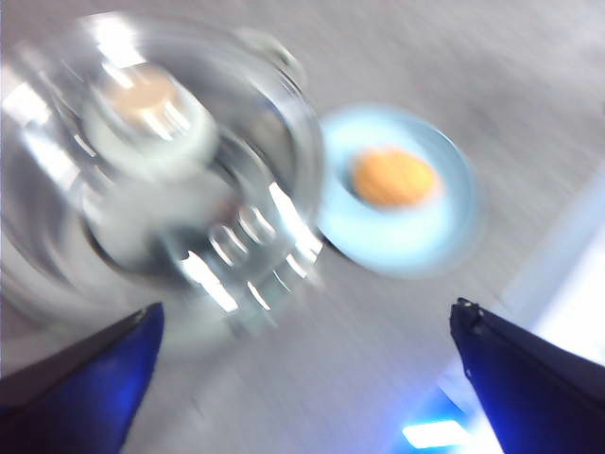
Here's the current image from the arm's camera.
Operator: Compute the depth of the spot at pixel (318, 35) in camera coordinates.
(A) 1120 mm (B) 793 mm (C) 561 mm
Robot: C
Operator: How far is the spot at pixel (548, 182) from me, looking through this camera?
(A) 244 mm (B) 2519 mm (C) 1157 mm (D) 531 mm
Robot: D
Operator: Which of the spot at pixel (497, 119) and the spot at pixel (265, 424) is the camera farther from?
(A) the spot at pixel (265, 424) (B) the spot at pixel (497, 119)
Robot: B
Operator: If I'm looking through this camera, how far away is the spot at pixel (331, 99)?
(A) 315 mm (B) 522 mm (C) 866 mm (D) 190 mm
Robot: B
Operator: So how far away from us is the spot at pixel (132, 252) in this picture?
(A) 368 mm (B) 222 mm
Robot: A
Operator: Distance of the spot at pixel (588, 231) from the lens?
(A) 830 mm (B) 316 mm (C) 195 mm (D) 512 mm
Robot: D
